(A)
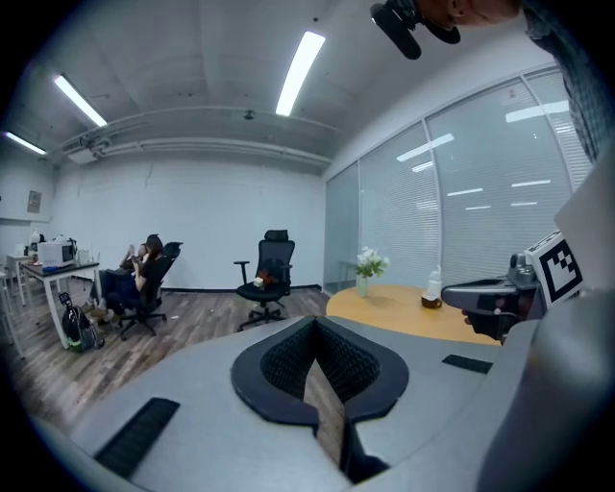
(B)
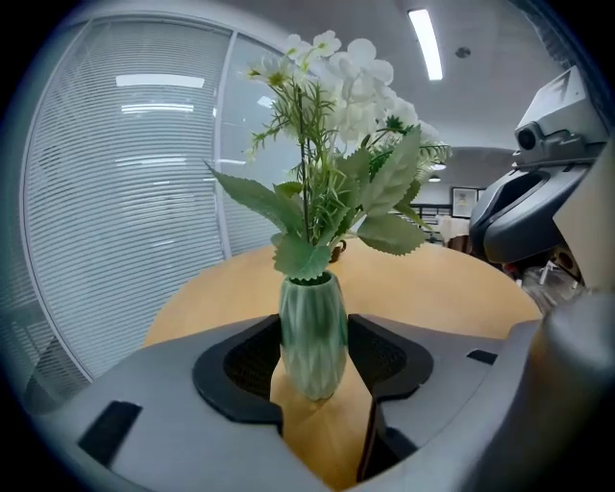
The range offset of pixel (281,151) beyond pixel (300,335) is 0.8 metres.
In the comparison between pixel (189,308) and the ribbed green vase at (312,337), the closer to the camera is the ribbed green vase at (312,337).
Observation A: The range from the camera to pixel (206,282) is 2.3 metres.
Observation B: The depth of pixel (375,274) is 0.3 metres.
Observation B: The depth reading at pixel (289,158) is 0.9 metres.
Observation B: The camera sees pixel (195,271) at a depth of 0.6 metres.
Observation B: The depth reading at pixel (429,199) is 2.8 metres.
